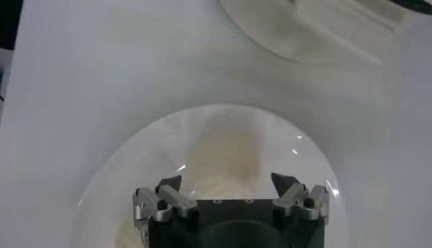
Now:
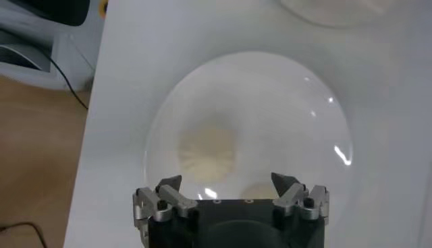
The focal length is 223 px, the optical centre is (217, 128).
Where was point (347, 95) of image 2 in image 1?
[335, 142]
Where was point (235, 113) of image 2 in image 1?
[196, 180]
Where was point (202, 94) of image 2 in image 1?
[148, 161]
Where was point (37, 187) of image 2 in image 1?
out of view
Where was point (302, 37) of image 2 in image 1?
[277, 76]
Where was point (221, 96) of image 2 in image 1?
[175, 160]
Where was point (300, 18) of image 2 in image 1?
[274, 53]
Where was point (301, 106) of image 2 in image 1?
[280, 164]
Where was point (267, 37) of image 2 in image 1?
[234, 79]
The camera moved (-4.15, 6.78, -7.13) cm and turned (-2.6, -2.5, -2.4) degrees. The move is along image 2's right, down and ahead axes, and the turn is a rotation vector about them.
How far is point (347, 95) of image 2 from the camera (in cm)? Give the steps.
In image 1: (335, 142)
Lens distortion: small
Without the rotation = (335, 142) rotated by (2.6, 2.5, 2.4) degrees = (347, 137)
Shift in y = 137 − 95 = 42 px
Pixels from centre = 137 − 128 = 9 px
Depth = (focal length × move down − pixels from centre × move ahead) / shift = (223 × 6.78 − 9 × (-7.13)) / 42 = (1511.94 − (-64.17)) / 42 = 1576.11 / 42 = 37.5 cm
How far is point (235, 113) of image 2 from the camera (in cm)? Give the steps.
In image 1: (196, 180)
Lens distortion: small
Without the rotation = (196, 180) rotated by (2.6, 2.5, 2.4) degrees = (204, 169)
Shift in y = 169 − 113 = 56 px
Pixels from centre = 169 − 128 = 41 px
Depth = (focal length × move down − pixels from centre × move ahead) / shift = (223 × 6.78 − 41 × (-7.13)) / 56 = (1511.94 − (-292.33)) / 56 = 1804.27 / 56 = 32.2 cm
